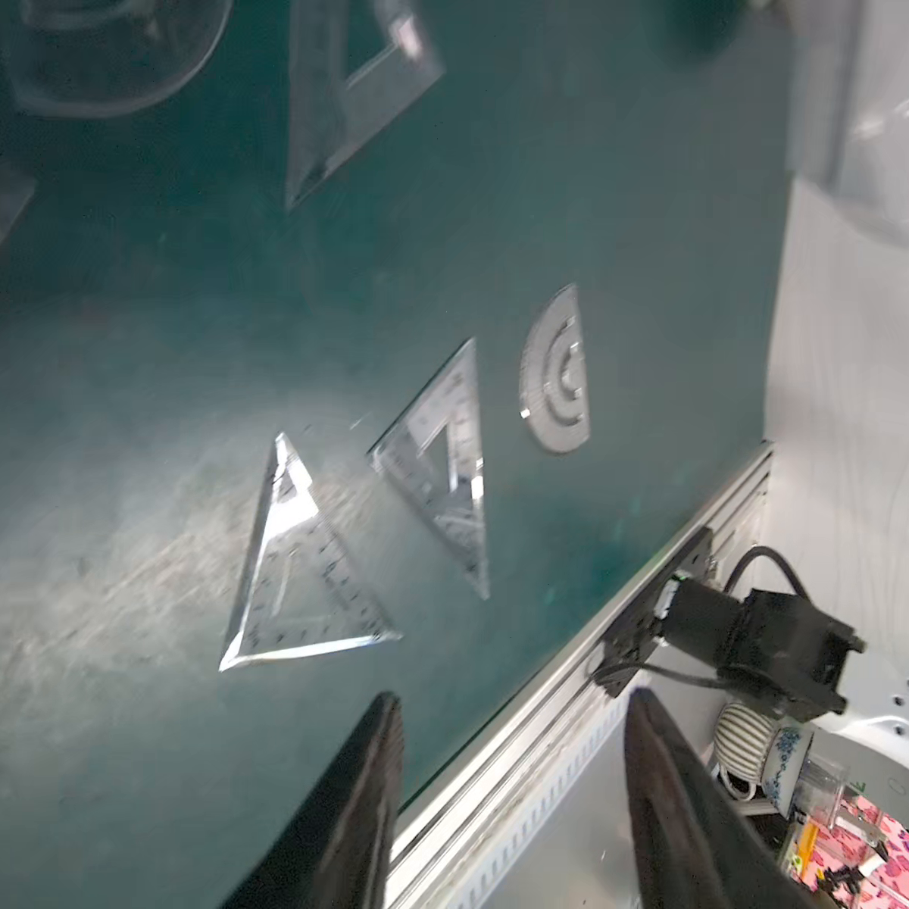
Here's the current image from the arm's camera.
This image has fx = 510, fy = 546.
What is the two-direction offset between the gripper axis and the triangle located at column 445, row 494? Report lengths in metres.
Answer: It's 0.032 m left and 0.048 m down.
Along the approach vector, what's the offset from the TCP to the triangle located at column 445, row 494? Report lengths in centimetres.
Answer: The triangle located at column 445, row 494: 15.1 cm.
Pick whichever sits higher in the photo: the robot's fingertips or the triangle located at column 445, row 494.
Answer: In the photo, the triangle located at column 445, row 494 appears higher than the robot's fingertips.
